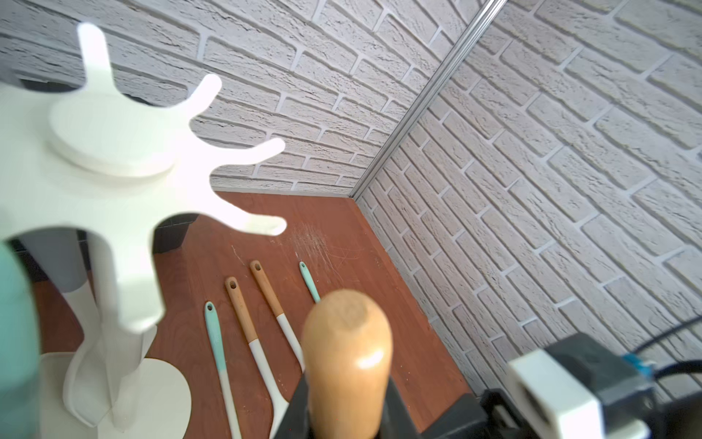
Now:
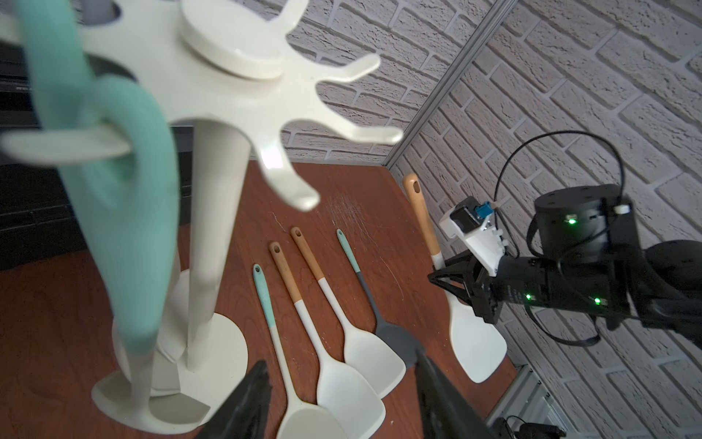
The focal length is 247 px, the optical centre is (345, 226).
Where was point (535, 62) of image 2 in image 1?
[478, 112]
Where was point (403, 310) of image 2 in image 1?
hidden
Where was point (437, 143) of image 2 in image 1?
[398, 178]
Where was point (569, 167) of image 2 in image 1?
[512, 205]
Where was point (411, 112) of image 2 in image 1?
[375, 148]
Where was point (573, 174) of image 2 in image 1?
[515, 212]
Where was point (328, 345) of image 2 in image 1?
[284, 388]
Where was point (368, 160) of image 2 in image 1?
[335, 191]
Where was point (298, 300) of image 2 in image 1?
[254, 339]
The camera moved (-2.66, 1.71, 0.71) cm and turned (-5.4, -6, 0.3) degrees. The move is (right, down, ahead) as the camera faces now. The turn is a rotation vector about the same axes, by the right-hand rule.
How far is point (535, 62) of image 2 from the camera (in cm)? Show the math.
Match in image 1: (478, 112)
Lens distortion: small, but non-square pixels can throw off triangulation
Estimated depth ≈ 57.7 cm
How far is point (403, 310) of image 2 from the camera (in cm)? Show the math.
Match in image 1: hidden, so can't triangulate
Estimated depth ≈ 57.3 cm
